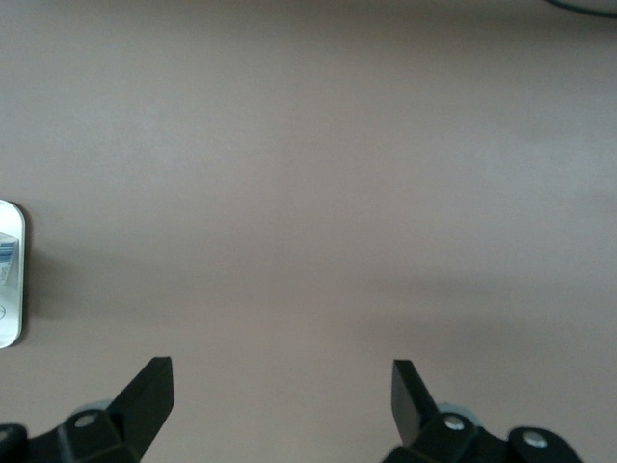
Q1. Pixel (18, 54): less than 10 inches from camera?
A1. no

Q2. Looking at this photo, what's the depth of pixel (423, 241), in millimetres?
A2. 541 millimetres

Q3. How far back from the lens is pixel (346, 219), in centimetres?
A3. 53.7 centimetres

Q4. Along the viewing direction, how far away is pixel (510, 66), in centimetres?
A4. 51.4 centimetres

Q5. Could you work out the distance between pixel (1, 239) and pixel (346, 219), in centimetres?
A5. 49.1 centimetres

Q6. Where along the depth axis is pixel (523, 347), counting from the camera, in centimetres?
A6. 55.9 centimetres

